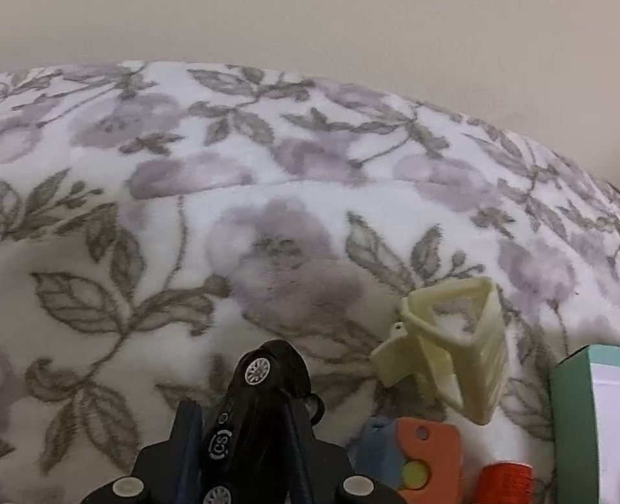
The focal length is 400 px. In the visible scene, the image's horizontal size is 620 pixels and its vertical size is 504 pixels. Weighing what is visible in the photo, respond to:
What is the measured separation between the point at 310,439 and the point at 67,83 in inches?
12.39

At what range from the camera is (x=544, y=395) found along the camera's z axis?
16.8cm

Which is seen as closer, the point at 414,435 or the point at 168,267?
the point at 414,435

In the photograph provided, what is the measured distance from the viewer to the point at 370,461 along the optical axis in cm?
12.1

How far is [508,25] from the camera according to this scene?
10.33 inches

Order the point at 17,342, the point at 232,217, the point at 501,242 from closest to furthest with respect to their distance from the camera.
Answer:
the point at 17,342, the point at 232,217, the point at 501,242

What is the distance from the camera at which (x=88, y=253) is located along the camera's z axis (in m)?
0.167

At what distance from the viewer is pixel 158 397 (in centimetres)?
13.5

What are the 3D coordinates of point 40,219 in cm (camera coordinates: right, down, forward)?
(-13.9, -2.2, 17.5)

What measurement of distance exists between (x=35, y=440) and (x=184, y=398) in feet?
0.208

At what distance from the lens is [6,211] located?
17.4 cm

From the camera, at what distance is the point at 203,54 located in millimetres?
298

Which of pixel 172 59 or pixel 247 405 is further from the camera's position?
pixel 172 59

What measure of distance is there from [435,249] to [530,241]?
8.1cm

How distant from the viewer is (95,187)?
194 mm

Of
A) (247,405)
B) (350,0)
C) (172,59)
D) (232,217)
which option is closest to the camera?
(247,405)

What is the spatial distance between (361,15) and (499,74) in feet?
0.418

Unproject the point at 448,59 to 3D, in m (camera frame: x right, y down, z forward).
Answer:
(0.121, -0.162, 0.294)

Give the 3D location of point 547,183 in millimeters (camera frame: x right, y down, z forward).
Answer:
(194, -61, 279)

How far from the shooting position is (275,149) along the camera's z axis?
0.232 metres

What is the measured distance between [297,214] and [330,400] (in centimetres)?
9.4

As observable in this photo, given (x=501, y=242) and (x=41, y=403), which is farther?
(x=501, y=242)

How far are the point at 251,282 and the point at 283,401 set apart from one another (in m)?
0.068
